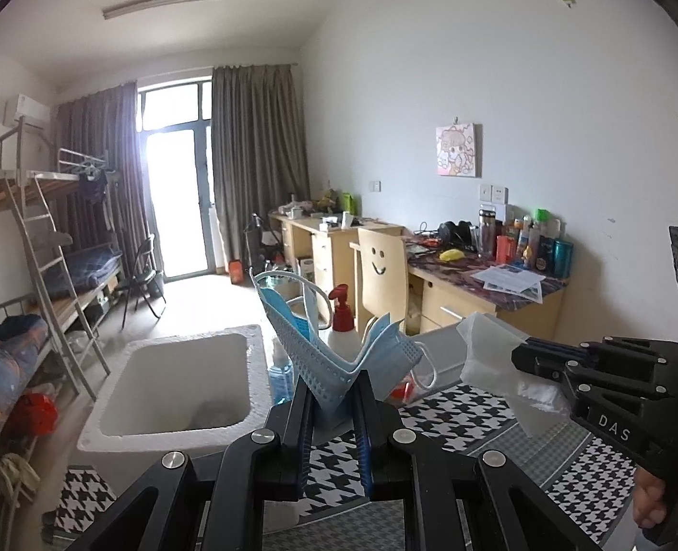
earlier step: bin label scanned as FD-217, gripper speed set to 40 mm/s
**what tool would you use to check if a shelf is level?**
a spirit level

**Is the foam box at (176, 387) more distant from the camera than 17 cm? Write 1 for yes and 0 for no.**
1

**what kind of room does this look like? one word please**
dorm

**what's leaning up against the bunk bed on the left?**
a metal ladder

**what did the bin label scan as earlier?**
FD-217

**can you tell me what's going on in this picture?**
black grippers are holding a blue face mask and a white tissue-like piece over a table with a houndstooth cloth, in a room with bunk beds and desks.

